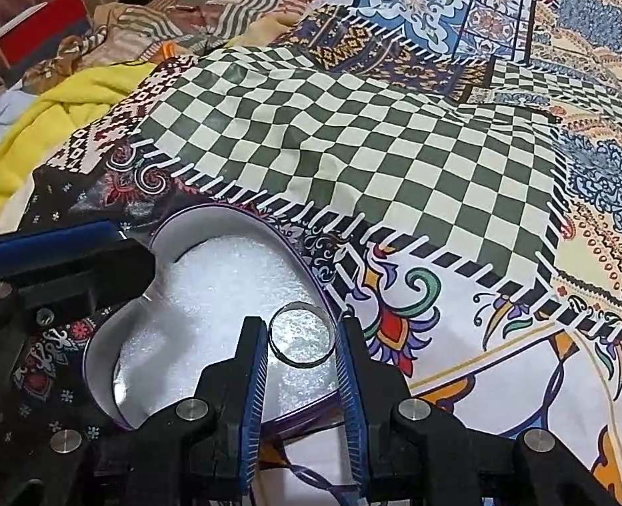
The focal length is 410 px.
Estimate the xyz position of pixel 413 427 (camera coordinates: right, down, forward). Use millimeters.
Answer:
(20, 34, 74)

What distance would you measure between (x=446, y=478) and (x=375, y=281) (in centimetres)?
11.2

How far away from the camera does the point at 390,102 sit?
234 millimetres

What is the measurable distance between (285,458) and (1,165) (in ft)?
1.394

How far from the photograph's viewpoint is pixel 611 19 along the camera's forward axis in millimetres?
392

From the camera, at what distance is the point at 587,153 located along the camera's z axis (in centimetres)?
23.8

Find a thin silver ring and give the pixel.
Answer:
(301,335)

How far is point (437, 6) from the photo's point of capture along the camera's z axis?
412 mm

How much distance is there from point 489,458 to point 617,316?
0.128 meters

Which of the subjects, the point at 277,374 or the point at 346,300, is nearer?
the point at 277,374

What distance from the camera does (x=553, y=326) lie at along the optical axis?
146 millimetres

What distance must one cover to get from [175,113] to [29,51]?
0.942 metres

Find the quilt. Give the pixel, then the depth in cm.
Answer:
[441, 136], 20.7 cm

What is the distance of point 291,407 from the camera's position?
12.7cm

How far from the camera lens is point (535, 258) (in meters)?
0.163

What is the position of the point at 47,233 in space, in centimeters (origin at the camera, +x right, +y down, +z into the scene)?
(-8.0, -0.5, 10.7)

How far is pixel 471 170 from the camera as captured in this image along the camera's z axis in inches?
7.50

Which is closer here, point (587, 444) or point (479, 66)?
point (587, 444)

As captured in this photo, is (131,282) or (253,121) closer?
(131,282)
